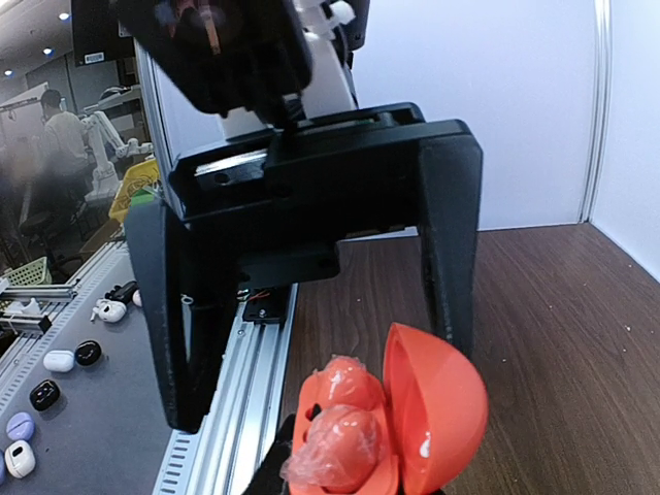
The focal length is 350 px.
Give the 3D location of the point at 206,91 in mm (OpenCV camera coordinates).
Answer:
(-34, -41, 83)

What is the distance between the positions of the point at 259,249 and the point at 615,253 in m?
0.771

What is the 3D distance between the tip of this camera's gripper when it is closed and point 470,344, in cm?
4.5

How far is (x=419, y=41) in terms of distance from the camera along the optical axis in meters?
0.585

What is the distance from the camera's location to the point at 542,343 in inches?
16.49

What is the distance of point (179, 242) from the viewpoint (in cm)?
11.5

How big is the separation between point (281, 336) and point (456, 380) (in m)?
0.455

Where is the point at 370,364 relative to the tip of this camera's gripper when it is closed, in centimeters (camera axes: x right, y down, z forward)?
(4.5, 9.9, 34.2)

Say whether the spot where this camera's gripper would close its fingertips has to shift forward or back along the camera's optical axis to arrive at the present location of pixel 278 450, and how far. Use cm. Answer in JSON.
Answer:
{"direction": "back", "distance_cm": 2.3}

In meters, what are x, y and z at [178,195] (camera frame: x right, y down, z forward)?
(-0.063, -0.020, 0.130)

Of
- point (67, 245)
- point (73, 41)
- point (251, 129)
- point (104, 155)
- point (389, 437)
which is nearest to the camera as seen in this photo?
point (389, 437)

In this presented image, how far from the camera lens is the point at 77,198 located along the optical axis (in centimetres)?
268.1

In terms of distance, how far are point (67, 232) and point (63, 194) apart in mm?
369

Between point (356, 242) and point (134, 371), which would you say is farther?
point (356, 242)

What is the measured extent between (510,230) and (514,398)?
1.486 ft

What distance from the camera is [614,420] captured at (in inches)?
11.26

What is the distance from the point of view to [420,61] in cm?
60.4

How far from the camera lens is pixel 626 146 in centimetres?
57.2

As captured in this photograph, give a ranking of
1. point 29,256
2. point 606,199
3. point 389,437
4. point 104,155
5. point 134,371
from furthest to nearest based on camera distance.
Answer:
point 29,256 > point 104,155 > point 606,199 > point 134,371 > point 389,437

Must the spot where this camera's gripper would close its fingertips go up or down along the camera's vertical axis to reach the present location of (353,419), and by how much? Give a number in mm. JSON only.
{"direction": "up", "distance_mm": 23}

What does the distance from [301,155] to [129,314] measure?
23.60 inches

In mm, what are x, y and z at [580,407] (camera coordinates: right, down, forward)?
(293, 194, 316)

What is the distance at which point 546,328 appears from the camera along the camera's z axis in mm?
444

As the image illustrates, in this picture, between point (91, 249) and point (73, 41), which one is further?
point (91, 249)

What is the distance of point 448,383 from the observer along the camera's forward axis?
0.201 feet

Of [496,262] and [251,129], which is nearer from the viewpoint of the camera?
[251,129]

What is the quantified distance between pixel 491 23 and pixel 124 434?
92.2cm
